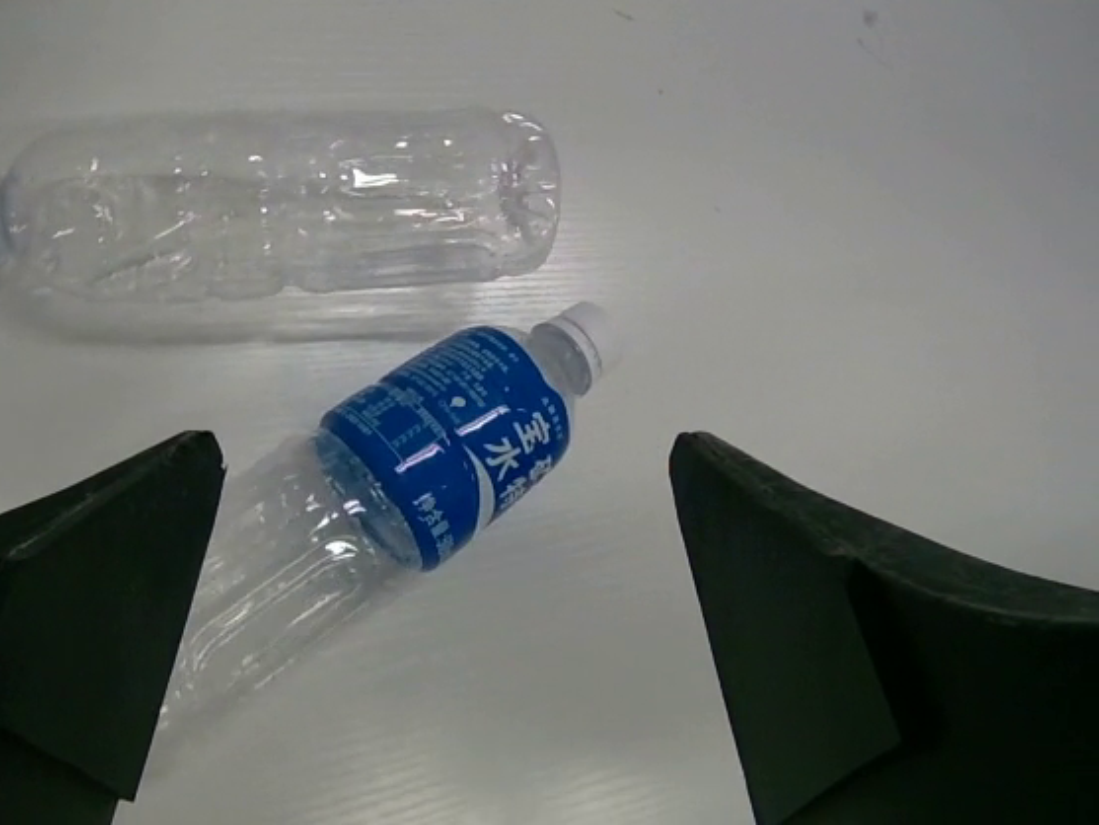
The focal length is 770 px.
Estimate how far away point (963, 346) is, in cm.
42.6
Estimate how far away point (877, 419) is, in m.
0.39
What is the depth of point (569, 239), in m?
0.35
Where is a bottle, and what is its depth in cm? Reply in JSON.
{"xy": [154, 218], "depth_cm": 28.3}
